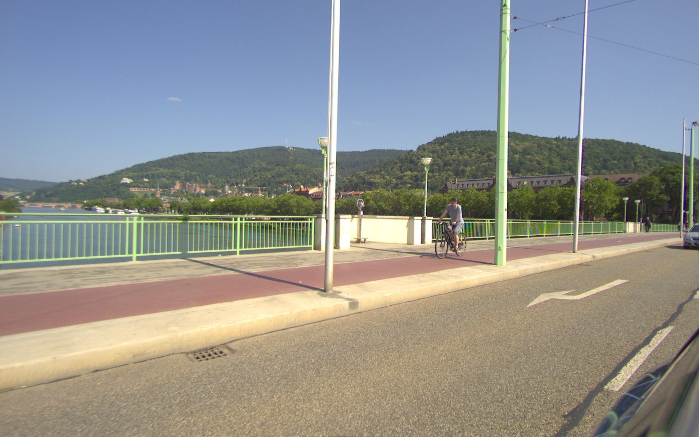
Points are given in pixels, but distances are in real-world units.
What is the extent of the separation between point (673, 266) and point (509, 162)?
6795 millimetres

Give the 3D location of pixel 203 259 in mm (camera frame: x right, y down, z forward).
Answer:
(-3475, 1059, 8904)

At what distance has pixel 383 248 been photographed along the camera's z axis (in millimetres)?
12565

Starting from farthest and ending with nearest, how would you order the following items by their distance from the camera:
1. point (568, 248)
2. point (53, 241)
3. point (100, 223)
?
1. point (568, 248)
2. point (100, 223)
3. point (53, 241)

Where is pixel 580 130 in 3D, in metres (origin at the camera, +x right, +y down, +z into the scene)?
(8.94, -3.05, 13.70)

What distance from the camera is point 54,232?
722cm

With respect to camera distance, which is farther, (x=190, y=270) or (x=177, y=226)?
(x=177, y=226)

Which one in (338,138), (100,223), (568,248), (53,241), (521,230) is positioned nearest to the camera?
(338,138)

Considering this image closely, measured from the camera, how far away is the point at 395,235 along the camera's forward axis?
14616 millimetres

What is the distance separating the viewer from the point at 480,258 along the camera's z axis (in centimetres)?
1082

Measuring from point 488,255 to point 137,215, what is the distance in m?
10.1

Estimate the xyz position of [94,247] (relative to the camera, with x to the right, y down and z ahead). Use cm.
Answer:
(-535, 67, 773)

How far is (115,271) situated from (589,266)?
1292 cm

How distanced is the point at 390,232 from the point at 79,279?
34.9 feet

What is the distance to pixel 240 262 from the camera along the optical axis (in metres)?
8.58

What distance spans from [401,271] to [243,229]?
457 centimetres

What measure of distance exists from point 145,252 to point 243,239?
8.00 feet

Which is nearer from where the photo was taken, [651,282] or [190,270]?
[190,270]

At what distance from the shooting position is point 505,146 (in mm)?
9849

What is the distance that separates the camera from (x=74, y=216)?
753cm

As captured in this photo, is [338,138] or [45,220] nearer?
[338,138]

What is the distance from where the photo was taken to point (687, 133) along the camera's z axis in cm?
3068

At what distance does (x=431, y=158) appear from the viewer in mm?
14969
